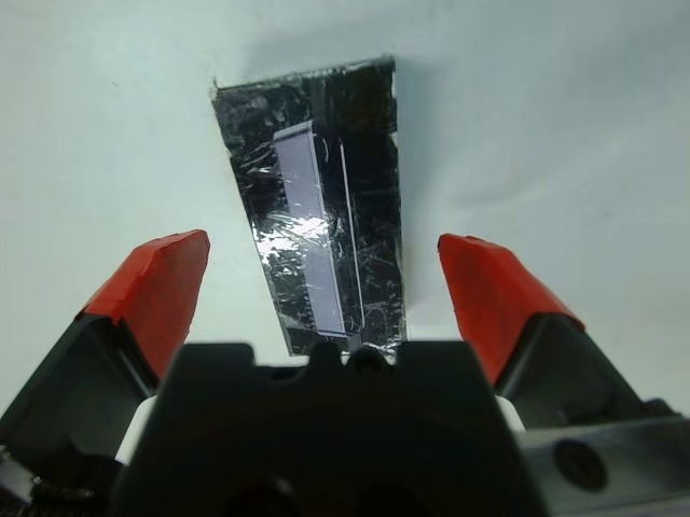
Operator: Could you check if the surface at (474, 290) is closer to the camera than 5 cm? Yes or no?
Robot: no
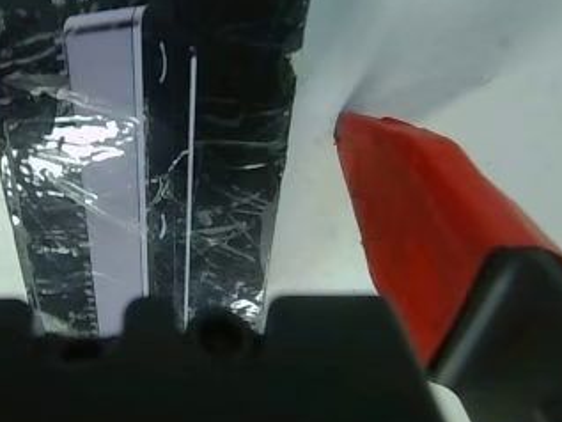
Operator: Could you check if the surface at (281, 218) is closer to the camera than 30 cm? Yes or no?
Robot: yes
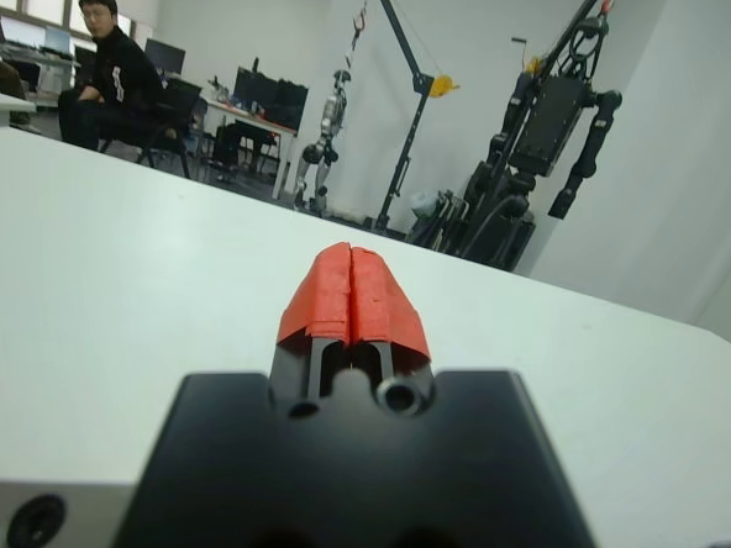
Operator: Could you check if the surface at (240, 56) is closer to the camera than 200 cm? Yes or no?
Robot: no
